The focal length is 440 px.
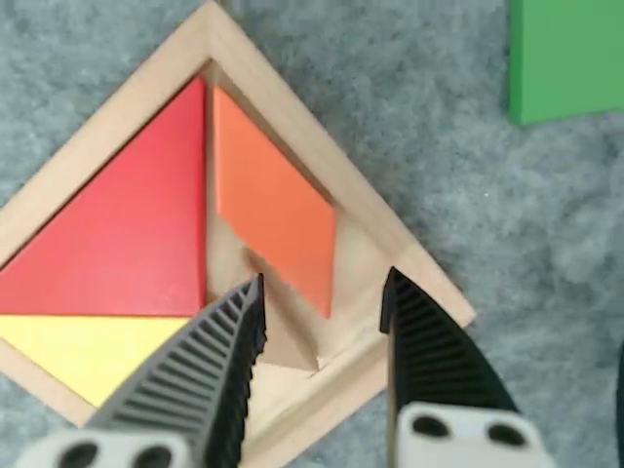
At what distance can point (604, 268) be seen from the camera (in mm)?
139

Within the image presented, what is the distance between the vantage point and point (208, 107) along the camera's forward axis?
0.372ft

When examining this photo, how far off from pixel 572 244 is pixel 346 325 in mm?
74

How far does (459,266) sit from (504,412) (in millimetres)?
65

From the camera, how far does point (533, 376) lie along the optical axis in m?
0.150

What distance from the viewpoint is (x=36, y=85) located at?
0.381 feet

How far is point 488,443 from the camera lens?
0.231ft

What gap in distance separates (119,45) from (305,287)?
8.1 centimetres

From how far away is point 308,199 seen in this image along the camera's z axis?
119 millimetres

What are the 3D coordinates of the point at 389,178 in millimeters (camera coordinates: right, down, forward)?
(23, -17, 128)

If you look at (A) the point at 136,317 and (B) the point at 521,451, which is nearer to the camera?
(B) the point at 521,451

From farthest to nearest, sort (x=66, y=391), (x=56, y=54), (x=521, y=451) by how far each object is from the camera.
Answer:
(x=66, y=391)
(x=56, y=54)
(x=521, y=451)

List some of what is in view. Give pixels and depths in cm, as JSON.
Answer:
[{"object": "large red triangle", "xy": [128, 224], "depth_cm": 11.9}, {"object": "yellow triangle", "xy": [79, 352], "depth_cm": 13.2}, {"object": "orange parallelogram", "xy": [274, 205], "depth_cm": 11.9}]

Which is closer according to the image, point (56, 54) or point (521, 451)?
point (521, 451)

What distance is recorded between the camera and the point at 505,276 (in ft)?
0.456

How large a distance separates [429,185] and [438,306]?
0.128 ft

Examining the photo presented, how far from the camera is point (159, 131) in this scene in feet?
0.368

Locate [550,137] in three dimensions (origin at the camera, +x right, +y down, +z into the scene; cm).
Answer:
(6.8, -2.8, 12.6)
